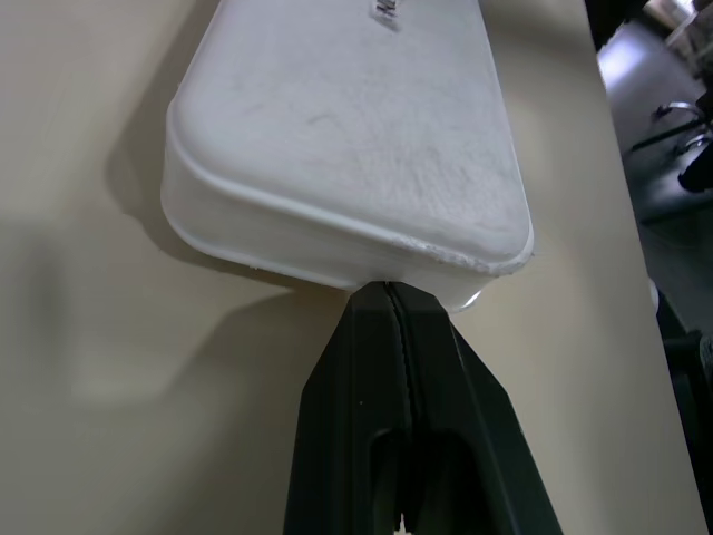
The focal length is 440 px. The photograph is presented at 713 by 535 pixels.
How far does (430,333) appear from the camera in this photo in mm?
70

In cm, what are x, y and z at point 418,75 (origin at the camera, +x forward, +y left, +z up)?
(10.9, -1.5, 4.9)

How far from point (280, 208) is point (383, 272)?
2.7 cm

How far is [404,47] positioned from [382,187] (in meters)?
0.051

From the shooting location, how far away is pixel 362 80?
99mm

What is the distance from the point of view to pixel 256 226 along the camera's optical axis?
83mm

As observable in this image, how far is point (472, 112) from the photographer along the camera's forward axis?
0.365 ft

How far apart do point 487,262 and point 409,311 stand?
26 millimetres

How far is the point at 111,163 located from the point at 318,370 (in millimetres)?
73

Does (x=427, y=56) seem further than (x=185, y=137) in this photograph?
Yes

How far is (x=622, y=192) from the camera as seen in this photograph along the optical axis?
228 mm

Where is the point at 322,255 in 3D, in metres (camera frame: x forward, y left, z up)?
(0.090, 0.007, 0.003)

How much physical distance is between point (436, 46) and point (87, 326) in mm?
109

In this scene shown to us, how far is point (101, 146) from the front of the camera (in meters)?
0.103

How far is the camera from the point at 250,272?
100 mm

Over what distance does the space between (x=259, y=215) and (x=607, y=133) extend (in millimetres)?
248

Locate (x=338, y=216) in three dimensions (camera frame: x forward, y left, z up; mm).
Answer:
(80, 3, 10)

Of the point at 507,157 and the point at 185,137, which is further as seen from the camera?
the point at 507,157

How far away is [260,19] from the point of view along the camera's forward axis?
0.315ft

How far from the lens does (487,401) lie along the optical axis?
0.062 metres
